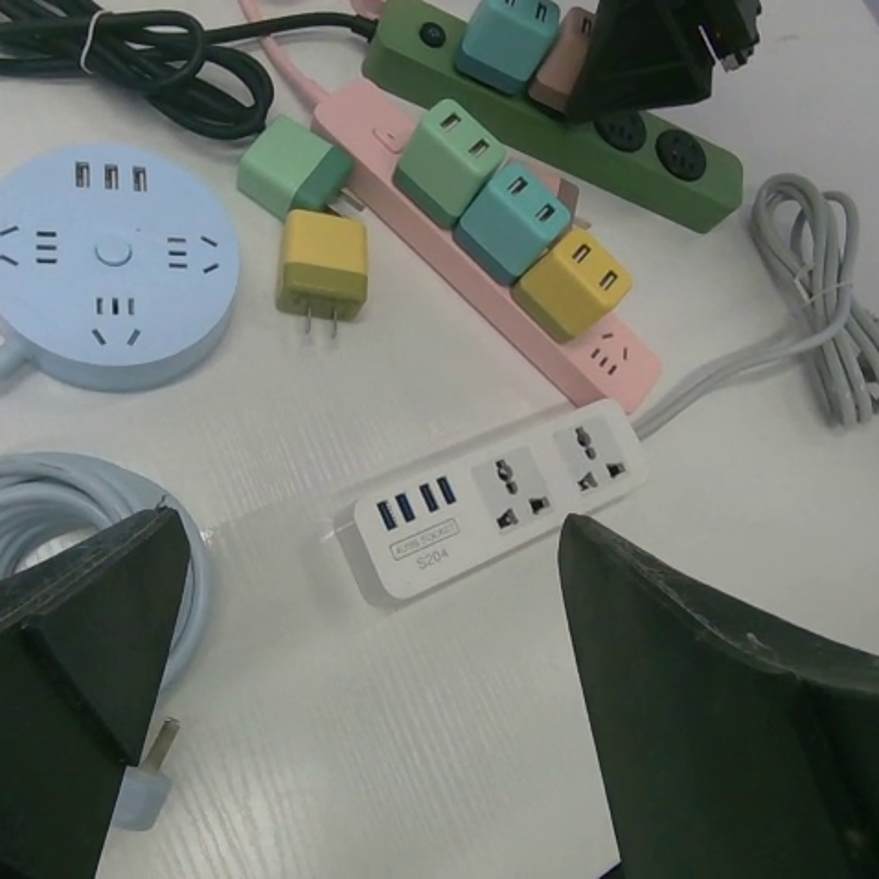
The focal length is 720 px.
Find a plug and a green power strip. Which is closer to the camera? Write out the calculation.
Plug: pixel (451, 157), depth ≈ 32.7 cm
Green power strip: pixel (410, 68), depth ≈ 40.0 cm
Compare the depths: 32.7 < 40.0
Closer to the camera: plug
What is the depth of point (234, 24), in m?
0.397
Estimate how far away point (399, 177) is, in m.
0.356
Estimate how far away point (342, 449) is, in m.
0.345
